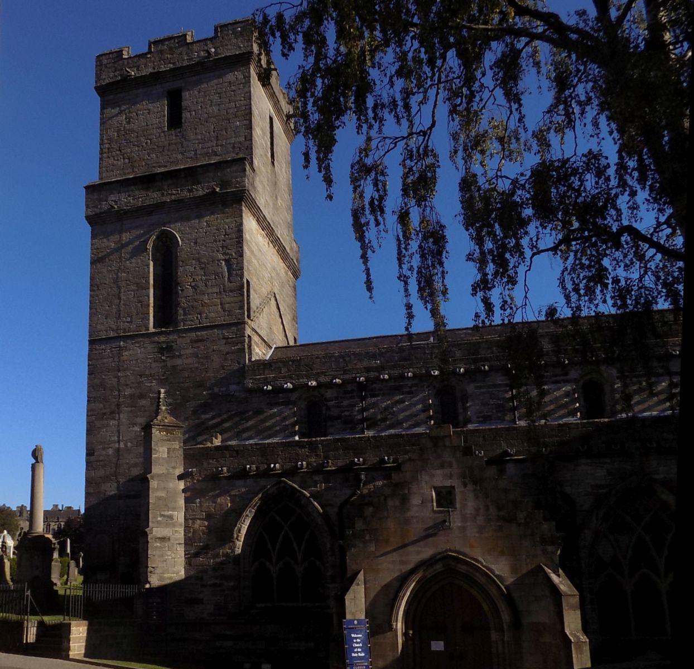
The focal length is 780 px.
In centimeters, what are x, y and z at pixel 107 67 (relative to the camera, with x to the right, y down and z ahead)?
(-927, -1033, 3006)

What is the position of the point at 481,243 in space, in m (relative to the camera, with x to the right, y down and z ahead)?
(2.06, -1.40, 11.93)

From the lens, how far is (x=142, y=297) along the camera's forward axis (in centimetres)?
2722

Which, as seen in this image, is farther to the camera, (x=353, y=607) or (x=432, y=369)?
(x=432, y=369)

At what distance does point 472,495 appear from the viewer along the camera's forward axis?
1495cm

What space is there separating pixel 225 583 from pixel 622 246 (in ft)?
42.5

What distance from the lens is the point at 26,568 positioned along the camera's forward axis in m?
22.6

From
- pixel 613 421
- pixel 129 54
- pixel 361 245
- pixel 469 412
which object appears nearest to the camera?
pixel 361 245

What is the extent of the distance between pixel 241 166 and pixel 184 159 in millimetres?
2573

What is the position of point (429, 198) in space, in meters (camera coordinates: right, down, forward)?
(1.40, -2.30, 13.14)

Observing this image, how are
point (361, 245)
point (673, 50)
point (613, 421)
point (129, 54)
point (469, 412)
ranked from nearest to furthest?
point (673, 50)
point (361, 245)
point (613, 421)
point (469, 412)
point (129, 54)

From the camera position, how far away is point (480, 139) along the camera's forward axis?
13.2 m

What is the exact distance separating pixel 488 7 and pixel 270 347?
17925mm

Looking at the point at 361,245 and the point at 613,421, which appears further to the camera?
the point at 613,421

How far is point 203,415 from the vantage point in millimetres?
25016

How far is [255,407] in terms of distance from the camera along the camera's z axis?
2452 cm

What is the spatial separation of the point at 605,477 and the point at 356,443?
589cm

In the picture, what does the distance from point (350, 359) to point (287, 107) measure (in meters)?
13.8

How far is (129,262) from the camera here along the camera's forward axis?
27.7 meters

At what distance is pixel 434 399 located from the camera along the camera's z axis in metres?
23.2

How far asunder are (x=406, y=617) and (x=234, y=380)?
12.0 m

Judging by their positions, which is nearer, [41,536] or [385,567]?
[385,567]

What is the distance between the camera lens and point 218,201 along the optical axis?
27.2m
